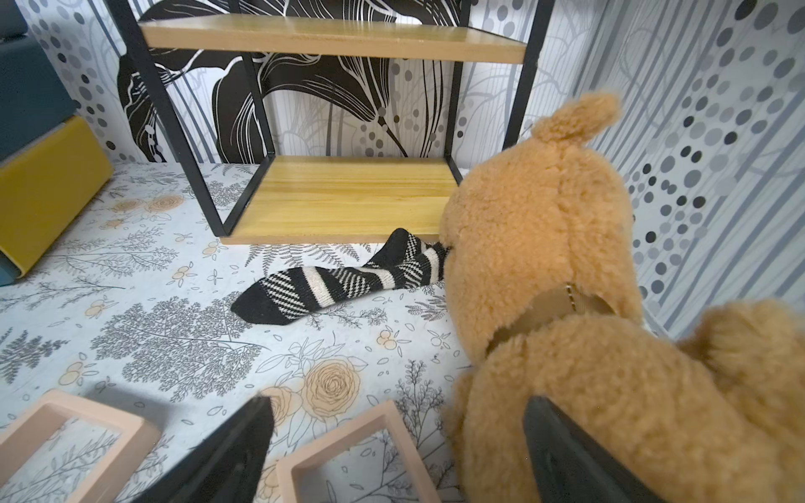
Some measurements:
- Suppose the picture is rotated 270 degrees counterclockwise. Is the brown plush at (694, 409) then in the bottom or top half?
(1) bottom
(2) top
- 1
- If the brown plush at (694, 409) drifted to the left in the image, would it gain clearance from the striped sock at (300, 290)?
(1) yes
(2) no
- 2
